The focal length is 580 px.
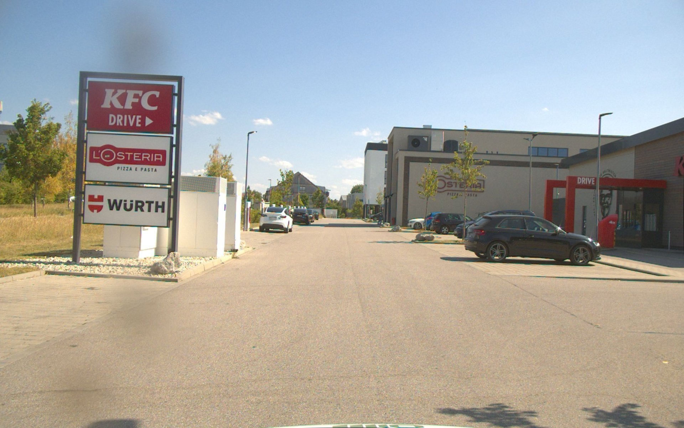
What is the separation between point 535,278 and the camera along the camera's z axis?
13.3 meters

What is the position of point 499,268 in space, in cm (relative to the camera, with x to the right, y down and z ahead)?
(406, 147, 1540)

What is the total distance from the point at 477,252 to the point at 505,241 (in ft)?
4.62

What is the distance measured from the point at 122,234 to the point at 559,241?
1267 centimetres

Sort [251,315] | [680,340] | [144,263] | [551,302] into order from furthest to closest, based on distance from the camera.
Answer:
[144,263] > [551,302] > [251,315] > [680,340]

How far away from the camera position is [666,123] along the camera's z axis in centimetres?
2983

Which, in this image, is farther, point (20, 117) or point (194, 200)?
point (20, 117)

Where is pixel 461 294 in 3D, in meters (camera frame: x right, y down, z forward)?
(2.10, 1.47, 10.65)

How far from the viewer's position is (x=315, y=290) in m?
11.0

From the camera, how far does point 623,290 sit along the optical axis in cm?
1174

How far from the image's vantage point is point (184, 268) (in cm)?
1352

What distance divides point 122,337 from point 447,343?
12.8ft

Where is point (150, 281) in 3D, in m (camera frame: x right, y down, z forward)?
(-4.07, 1.40, 11.91)

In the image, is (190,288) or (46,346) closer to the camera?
(46,346)

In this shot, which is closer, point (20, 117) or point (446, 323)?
point (446, 323)

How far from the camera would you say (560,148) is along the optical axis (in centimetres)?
5884

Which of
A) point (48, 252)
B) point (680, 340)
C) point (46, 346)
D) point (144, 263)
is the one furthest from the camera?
point (48, 252)

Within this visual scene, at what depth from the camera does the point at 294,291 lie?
1080cm

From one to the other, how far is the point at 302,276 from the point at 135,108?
214 inches

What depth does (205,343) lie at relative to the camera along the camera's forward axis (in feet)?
21.8

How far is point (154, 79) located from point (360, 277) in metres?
6.51

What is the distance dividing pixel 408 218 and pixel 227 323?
47183 mm

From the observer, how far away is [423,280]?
41.3ft
